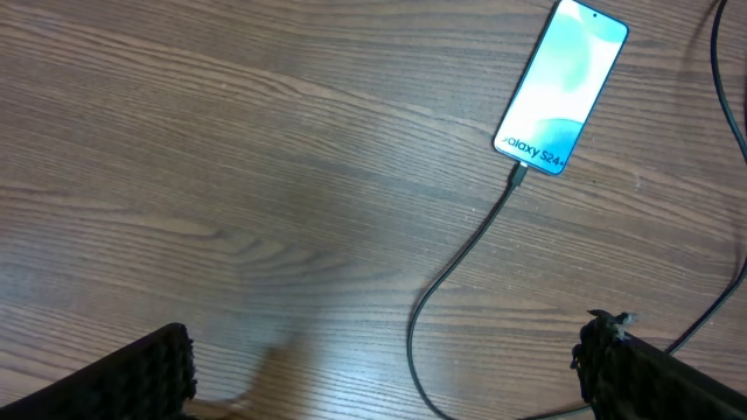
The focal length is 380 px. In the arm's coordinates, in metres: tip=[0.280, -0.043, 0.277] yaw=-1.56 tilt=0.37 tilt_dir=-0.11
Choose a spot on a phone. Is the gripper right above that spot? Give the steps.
Phone: pixel (585, 35)
Where the gripper would land: (359, 220)
Error right in the picture: about 0.213 m
Error up in the picture: about 0.181 m
Picture right, in the arm's axes = (cos(yaw), sin(yaw)) = (cos(-1.56), sin(-1.56)) = (0.011, -1.000)
Picture up, in the arm's axes = (-sin(yaw), cos(yaw)) = (1.000, 0.011)
Move = error right * picture right + error up * picture up = 0.213 * (0.011, -1.000) + 0.181 * (1.000, 0.011) = (0.183, -0.211) m
New position = tip + move = (0.280, -0.043) + (0.183, -0.211) = (0.463, -0.254) m
Length of the move = sqrt(0.183^2 + (-0.211)^2) = 0.279 m
Lined up (within 0.02 m)? 0.279 >= 0.02, so no
